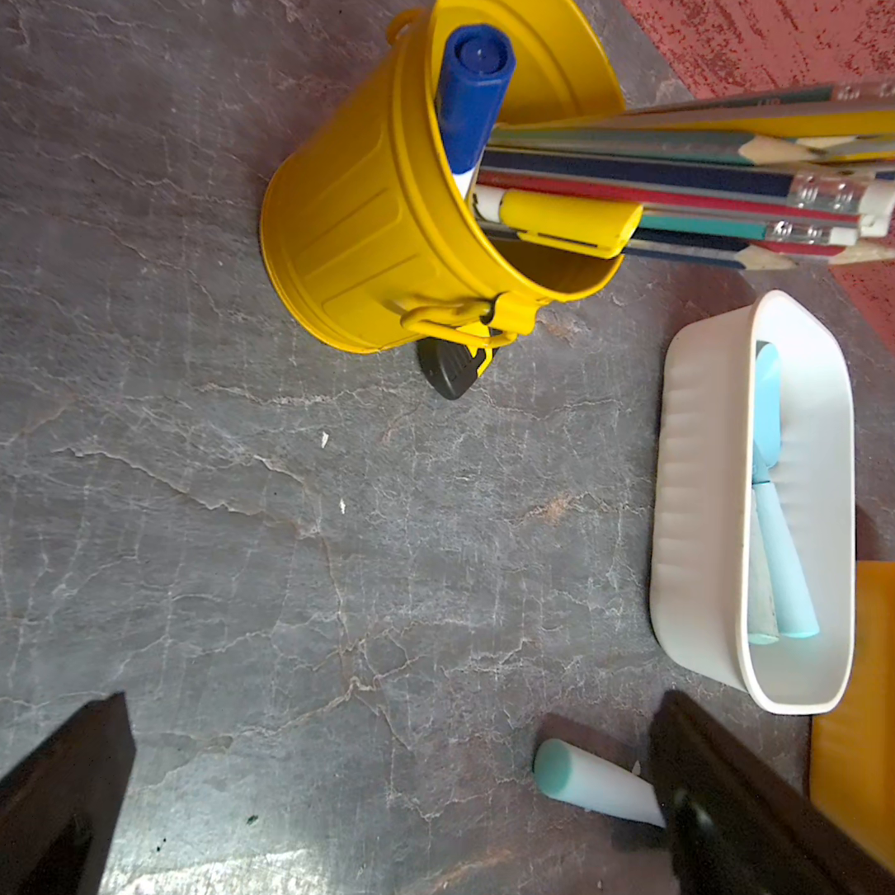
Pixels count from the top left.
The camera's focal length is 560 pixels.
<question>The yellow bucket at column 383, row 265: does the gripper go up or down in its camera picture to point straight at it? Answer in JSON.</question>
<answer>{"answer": "up"}</answer>
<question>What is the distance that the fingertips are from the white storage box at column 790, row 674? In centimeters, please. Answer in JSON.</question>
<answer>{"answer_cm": 41.4}</answer>
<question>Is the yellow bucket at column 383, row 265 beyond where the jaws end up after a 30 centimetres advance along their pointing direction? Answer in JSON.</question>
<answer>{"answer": false}</answer>
